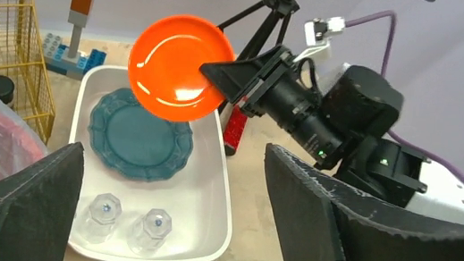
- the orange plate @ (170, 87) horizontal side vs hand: Left
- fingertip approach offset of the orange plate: 10.3 in
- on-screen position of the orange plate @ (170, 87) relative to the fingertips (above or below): Above
